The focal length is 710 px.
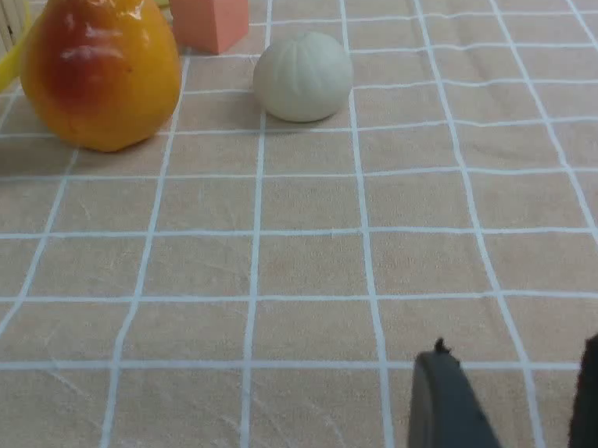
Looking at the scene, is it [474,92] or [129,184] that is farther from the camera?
[474,92]

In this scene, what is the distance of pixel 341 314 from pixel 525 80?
0.616 feet

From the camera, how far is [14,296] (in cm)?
28.4

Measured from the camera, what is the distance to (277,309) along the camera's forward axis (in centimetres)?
27.8

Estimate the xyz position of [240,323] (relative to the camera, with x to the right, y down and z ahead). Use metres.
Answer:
(-0.023, 0.039, 0.272)

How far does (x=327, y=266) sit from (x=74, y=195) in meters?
0.13

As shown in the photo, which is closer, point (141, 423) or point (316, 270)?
point (141, 423)

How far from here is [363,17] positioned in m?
0.45

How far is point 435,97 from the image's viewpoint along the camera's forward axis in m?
0.38

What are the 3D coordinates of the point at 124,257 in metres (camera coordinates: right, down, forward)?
(-0.075, 0.015, 0.300)

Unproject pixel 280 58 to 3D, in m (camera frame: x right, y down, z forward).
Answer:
(-0.009, -0.082, 0.350)

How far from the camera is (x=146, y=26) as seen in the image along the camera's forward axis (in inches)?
12.74

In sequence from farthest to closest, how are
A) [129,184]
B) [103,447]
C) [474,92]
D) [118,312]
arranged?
[474,92], [129,184], [118,312], [103,447]

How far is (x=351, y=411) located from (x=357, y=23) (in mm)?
275

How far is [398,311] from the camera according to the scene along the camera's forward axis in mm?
276

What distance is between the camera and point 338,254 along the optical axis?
11.77 inches

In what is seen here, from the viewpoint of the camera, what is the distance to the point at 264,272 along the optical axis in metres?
0.29

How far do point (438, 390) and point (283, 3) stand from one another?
1.330ft

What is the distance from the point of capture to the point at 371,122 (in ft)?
1.20

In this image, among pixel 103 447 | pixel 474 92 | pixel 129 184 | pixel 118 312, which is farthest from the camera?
pixel 474 92

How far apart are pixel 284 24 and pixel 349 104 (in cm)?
10.0

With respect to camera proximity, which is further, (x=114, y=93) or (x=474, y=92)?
(x=474, y=92)

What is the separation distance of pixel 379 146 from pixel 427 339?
11.7cm
